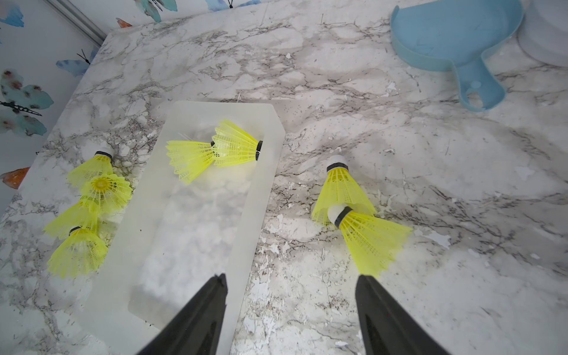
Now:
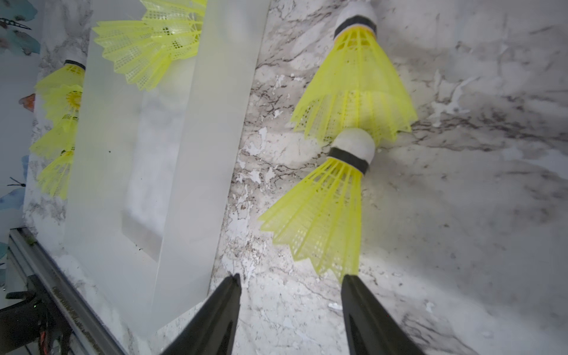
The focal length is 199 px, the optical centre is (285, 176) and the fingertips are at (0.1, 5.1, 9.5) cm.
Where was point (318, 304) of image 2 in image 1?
[328, 344]
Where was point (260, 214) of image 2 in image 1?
[279, 277]
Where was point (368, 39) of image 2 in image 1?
[346, 176]
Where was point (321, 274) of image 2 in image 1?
[328, 319]
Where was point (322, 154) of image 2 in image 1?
[322, 232]
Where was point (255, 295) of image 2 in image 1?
[275, 349]
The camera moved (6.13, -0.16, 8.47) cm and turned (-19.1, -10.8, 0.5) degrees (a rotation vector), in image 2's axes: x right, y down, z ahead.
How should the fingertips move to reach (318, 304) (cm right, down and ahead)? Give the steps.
Match in image 1: (328, 344)
Lens distortion: small, but non-square pixels can throw off triangulation
Depth by eye ~ 14.6 cm
Right of the camera ~ 2.4 cm
Down from the camera ~ 8.8 cm
Offset = (right, down, depth) - fingertips = (2.4, 8.8, 14.6) - (0.1, 5.1, 9.5) = (2.3, 3.7, 5.1) cm
Between the fingers? no
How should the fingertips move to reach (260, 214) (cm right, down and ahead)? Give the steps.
Match in image 1: (279, 277)
Lens distortion: small
Without the rotation = (279, 277) rotated by (19.1, 10.8, -0.5) degrees = (316, 204)
Shift in x = 316 - 260 = 56 px
Pixels from centre = 316 - 285 = 31 px
Depth = (focal length * move right - pixels from centre * move ahead) / shift = (199 * 6.13 - 31 * 8.47) / 56 = (1219.87 - 262.57) / 56 = 957.3 / 56 = 17.1 cm
Right of the camera ~ -2.1 cm
Down from the camera ~ 3.1 cm
Offset = (right, down, depth) - fingertips = (-2.1, 3.1, 17.1) - (0.1, 5.1, 9.5) = (-2.2, -2.0, 7.6) cm
Between the fingers? no
